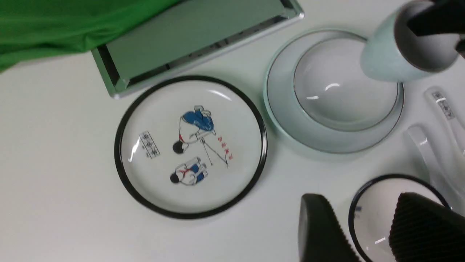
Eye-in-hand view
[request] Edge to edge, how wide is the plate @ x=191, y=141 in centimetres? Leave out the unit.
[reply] 18.6
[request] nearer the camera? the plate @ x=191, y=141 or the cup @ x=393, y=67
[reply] cup
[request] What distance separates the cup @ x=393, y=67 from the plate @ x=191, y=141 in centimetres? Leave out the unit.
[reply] 24.4
